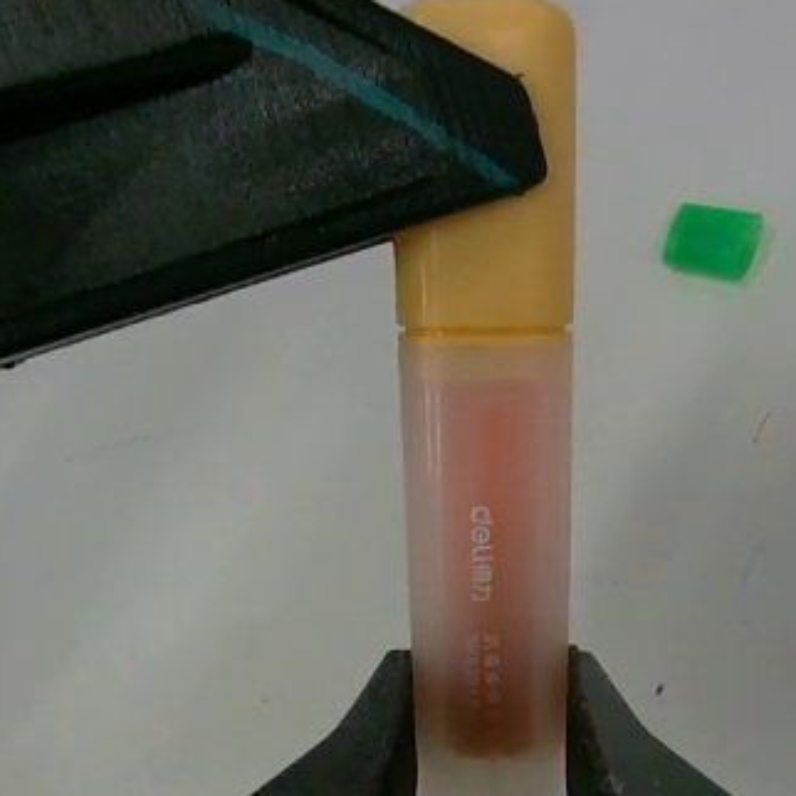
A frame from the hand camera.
**Question:** Going left to right through the image, is the bright green cap near (715, 243) the first of the orange cap near (490, 268) and the bright green cap near (715, 243) you would count?
**Answer:** no

**Question:** If you packed items into a bag while scanning the picture left to right, would the orange cap near (490, 268) go in after the bright green cap near (715, 243)?
**Answer:** no

**Question:** Does reaching the bright green cap near (715, 243) with the camera take a longer move than reaching the orange cap near (490, 268)?
**Answer:** yes

